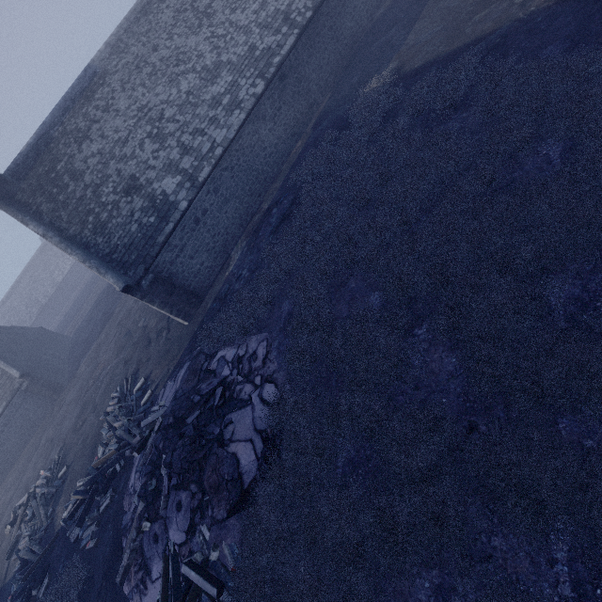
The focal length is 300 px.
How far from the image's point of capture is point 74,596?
31.8ft

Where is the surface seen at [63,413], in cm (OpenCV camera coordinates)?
(-1745, 826, 2211)

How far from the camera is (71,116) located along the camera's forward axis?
14945 mm

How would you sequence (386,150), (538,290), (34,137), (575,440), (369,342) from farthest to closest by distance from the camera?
(34,137)
(386,150)
(369,342)
(538,290)
(575,440)

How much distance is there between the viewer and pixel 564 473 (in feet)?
12.3

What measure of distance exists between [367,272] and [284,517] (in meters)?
5.85

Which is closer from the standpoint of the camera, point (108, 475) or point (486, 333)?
point (486, 333)

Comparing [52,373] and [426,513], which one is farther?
[52,373]

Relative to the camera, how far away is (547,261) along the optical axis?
4.94 metres

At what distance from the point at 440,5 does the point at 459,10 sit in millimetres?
1910

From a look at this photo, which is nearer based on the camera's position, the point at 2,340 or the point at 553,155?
the point at 553,155

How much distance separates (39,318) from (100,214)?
6390 cm

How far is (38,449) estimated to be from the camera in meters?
22.2

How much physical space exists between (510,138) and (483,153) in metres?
0.54

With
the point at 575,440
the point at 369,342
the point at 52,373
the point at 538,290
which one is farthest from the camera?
the point at 52,373

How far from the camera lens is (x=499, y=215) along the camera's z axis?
5.85m

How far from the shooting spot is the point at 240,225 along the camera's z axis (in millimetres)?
15180

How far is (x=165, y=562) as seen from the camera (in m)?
7.66

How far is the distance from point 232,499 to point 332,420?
3.17m

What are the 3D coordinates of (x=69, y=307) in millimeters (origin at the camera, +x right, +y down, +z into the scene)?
(-42439, 1119, 55094)

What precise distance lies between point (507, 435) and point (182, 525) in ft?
26.2

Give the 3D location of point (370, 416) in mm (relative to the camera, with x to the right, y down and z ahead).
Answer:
(1269, 2114, 5523)

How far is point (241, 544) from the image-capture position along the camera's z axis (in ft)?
21.4
